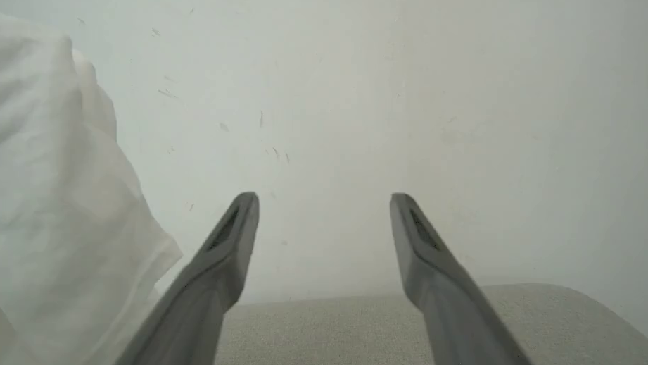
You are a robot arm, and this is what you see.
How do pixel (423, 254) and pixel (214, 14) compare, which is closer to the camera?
pixel (423, 254)
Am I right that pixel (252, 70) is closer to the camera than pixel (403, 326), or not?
no
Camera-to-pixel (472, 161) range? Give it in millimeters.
about 557 mm
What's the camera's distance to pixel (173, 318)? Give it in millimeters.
about 73 mm
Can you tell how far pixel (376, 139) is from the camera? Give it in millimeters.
about 555 mm
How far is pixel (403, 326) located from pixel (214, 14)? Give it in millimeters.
about 504 mm
